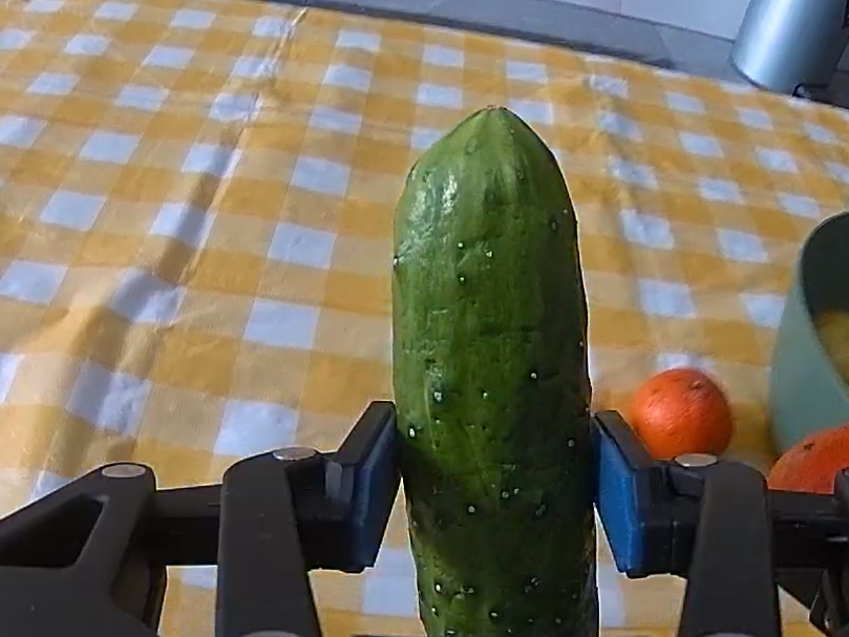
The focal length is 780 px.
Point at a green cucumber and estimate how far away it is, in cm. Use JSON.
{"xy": [487, 365], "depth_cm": 11.8}
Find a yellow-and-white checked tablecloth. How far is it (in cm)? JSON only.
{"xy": [26, 166], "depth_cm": 37.1}
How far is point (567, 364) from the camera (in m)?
0.12
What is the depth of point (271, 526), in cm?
8.2
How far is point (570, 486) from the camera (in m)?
0.12
